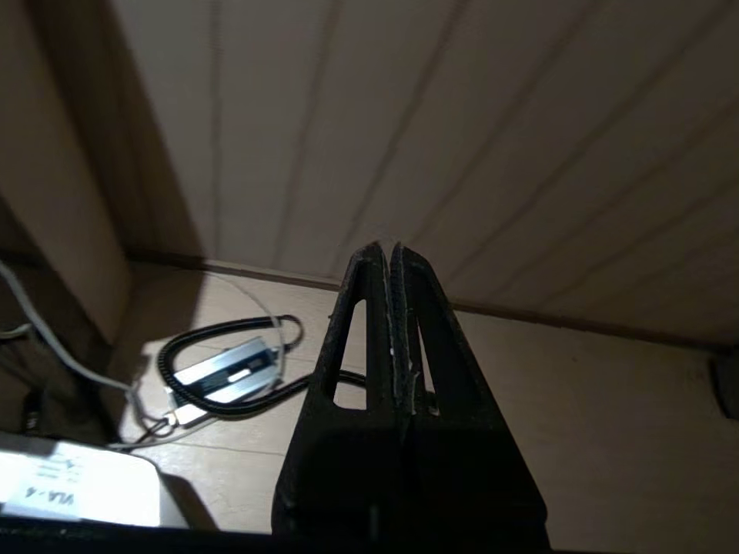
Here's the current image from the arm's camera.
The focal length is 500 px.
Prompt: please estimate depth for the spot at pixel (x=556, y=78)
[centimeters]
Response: 50.1 cm

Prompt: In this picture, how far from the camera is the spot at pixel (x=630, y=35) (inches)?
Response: 17.6 in

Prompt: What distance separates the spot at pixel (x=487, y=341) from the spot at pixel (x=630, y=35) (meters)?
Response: 0.702 m

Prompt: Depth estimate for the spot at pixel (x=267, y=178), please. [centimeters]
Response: 73.8 cm

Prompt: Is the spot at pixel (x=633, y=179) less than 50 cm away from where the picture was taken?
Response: No

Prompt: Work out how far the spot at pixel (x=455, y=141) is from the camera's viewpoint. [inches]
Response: 23.9 in

